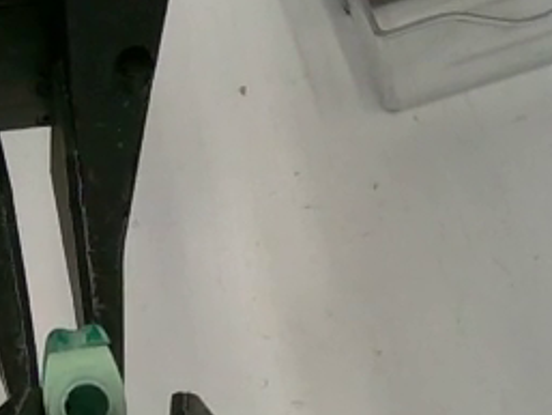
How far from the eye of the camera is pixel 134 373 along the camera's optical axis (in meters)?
0.421

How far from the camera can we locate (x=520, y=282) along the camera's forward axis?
41.7 centimetres

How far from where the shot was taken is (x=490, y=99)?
0.479 meters

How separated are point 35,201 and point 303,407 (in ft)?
0.688

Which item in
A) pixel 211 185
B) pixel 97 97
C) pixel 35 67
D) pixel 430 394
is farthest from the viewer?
pixel 211 185

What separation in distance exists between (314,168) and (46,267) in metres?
0.160

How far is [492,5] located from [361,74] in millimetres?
81

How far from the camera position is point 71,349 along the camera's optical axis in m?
0.134

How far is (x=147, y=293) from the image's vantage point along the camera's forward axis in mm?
447

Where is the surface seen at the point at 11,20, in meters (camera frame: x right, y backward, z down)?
(-0.056, -0.178, -0.040)

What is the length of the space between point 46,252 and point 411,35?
0.742ft

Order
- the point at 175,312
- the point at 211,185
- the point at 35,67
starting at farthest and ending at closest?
1. the point at 211,185
2. the point at 175,312
3. the point at 35,67

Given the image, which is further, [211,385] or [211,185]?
[211,185]

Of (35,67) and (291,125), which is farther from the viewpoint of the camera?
(291,125)

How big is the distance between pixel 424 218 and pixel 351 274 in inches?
1.86

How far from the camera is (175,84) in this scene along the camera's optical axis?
52.7 cm

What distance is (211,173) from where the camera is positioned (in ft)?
1.590

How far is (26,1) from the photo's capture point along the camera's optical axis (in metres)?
0.174

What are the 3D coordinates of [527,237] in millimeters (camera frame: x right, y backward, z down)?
(119, -429, 16)

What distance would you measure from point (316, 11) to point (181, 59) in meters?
0.086

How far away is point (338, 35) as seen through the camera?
20.63 inches

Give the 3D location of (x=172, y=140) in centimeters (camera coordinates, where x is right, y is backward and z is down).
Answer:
(-6.2, -50.3, -3.9)

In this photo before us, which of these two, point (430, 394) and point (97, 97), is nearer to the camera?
point (97, 97)
